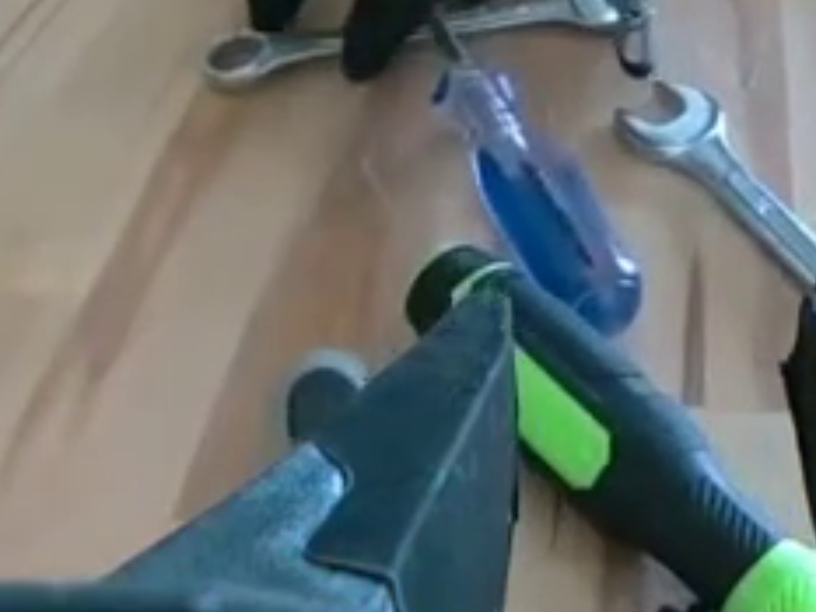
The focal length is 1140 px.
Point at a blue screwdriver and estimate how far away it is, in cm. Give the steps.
Position in the image: (544, 218)
Edges: (493, 224), (580, 171)
Span in the image = √((580 − 493)² + (224 − 171)²) = 102 px
True span ≈ 2.7 cm
Depth = focal length × true span / span in the image = 1140 × 2.7 / 102 = 30.2 cm
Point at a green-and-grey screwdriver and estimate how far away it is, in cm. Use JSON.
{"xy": [607, 438], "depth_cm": 21.5}
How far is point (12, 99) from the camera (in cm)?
34.4
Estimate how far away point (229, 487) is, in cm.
24.1
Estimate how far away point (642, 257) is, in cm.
28.5
